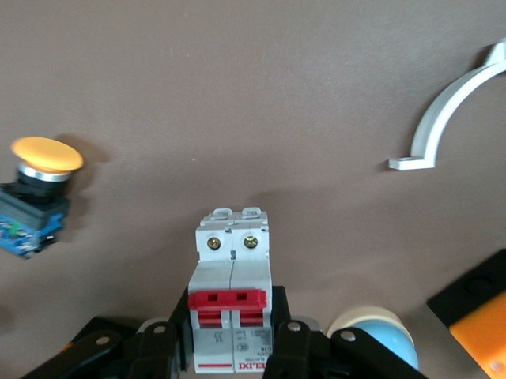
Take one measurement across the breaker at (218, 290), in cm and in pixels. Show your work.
True size ≈ 3.6 cm
Opposite edges: (188, 292), (271, 289)
Apparent size = √((271 − 188)² + (292 − 289)²) = 83 px
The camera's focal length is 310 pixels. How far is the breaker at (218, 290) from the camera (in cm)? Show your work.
Depth = focal length × true size / apparent size = 310 × 3.6 / 83 = 13.4 cm
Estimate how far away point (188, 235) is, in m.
0.23
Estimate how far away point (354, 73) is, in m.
0.20
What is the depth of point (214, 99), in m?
0.21
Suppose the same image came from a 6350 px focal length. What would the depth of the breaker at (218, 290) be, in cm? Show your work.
Depth = focal length × true size / apparent size = 6350 × 3.6 / 83 = 275.4 cm
